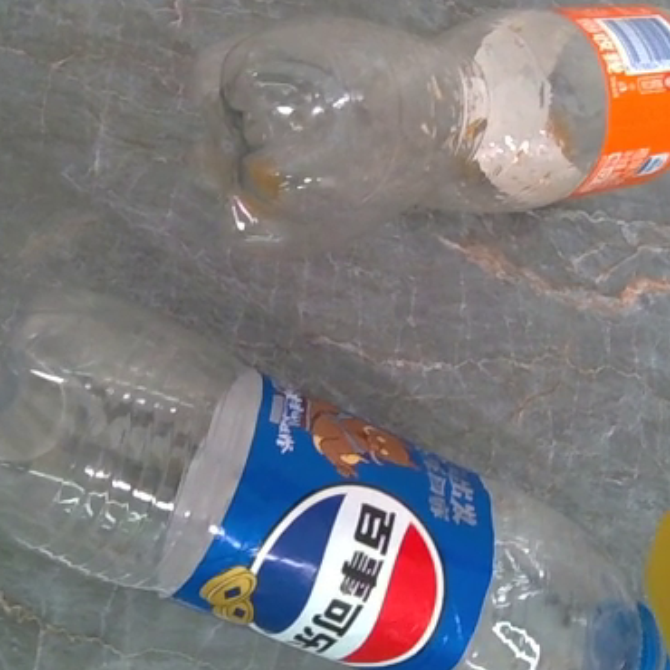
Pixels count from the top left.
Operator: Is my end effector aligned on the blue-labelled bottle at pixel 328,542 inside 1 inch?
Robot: No.
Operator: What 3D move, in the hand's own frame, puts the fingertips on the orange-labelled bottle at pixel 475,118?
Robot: Go 5.4 centimetres right, 2.3 centimetres up and 14.6 centimetres forward.
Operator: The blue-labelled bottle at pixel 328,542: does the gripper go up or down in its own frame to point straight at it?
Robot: To aim directly at the blue-labelled bottle at pixel 328,542, the end effector must shift, in its own frame, down.
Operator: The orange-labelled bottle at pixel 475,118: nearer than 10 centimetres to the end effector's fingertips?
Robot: No.
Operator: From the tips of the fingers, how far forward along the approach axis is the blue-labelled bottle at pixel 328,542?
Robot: 6.0 centimetres in the pointing direction.
